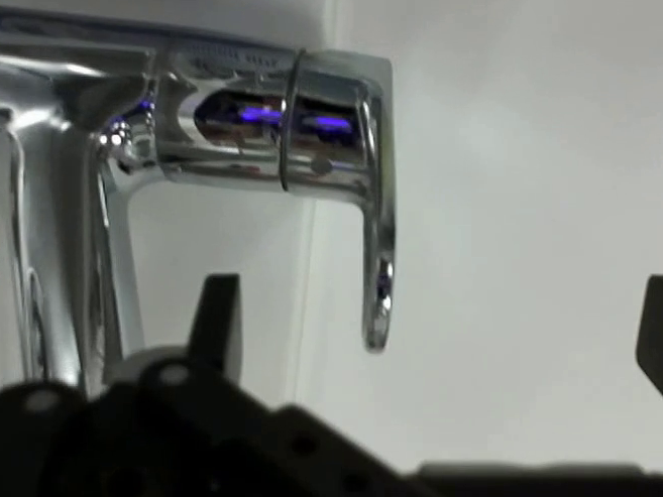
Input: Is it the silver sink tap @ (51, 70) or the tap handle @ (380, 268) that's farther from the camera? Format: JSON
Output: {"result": "silver sink tap"}
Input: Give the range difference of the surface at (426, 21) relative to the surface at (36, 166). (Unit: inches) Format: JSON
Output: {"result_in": 2.6}
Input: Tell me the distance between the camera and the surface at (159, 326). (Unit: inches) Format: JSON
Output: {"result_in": 14.2}
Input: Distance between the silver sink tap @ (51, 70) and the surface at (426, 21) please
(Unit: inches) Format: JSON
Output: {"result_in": 6.1}
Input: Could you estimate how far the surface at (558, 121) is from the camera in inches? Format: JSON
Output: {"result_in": 12.7}
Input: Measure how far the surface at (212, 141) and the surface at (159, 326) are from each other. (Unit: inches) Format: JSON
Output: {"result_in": 5.4}
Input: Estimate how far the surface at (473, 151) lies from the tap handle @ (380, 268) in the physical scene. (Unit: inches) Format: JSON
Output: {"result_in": 6.1}
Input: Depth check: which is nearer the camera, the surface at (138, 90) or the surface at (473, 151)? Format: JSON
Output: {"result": "surface at (138, 90)"}
